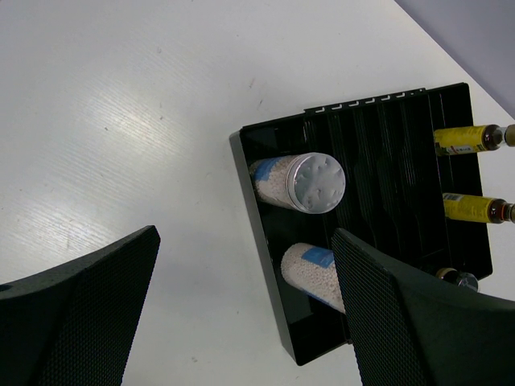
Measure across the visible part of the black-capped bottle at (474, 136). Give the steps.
Physical span: about 3.6 cm
Edge pixels: (474, 126), (476, 152)
Span in pixels = sqrt((476 - 474)^2 + (152 - 126)^2) = 26 px
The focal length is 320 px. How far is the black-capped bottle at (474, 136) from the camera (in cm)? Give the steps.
Depth = focal length * physical span / span in pixels = 320 * 3.6 / 26 = 44.3 cm
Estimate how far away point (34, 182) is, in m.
0.349
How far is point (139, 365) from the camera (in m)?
0.398
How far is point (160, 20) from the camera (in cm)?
38.0
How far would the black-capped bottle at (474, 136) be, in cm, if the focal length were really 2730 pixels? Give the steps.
Depth = focal length * physical span / span in pixels = 2730 * 3.6 / 26 = 378.0 cm
